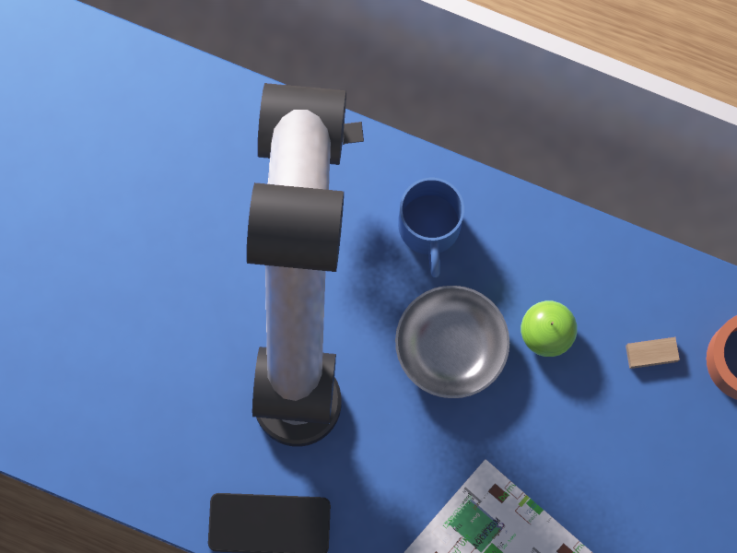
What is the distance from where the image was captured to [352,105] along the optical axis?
2855 millimetres

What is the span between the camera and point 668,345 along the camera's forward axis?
237.2 centimetres

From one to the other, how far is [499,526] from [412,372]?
0.21 meters

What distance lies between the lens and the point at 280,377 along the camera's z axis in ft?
7.06

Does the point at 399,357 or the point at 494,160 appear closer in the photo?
the point at 399,357

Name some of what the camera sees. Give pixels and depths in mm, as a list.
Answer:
- bowl (452, 342): 2382 mm
- phone (268, 523): 2331 mm

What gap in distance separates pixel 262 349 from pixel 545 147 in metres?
0.63

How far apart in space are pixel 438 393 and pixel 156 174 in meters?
0.44

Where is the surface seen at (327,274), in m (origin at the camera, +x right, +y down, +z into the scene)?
(-0.049, -0.003, 2.402)

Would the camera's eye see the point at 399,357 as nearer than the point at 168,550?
Yes

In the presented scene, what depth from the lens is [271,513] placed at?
2334mm

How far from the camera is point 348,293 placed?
2.40 metres

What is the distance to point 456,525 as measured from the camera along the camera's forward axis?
2332 mm

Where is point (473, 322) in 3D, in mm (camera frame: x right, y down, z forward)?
(126, 55, 2385)

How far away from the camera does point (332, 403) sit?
7.659 feet

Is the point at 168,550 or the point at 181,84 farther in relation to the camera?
the point at 168,550

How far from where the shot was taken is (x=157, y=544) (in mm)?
2971

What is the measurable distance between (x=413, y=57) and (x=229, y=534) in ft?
2.15
